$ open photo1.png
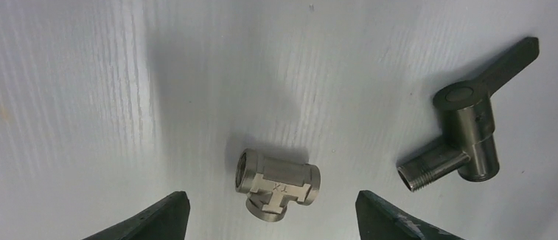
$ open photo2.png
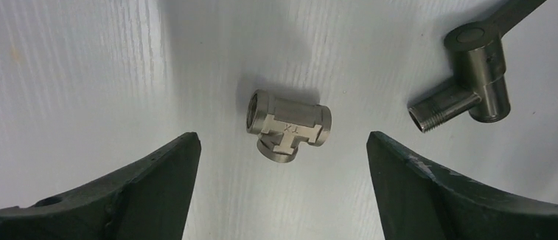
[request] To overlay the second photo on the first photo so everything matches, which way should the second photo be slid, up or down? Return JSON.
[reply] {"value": "down"}
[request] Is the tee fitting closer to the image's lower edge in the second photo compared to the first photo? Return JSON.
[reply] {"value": "no"}
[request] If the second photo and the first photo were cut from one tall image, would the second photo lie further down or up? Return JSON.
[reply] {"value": "down"}
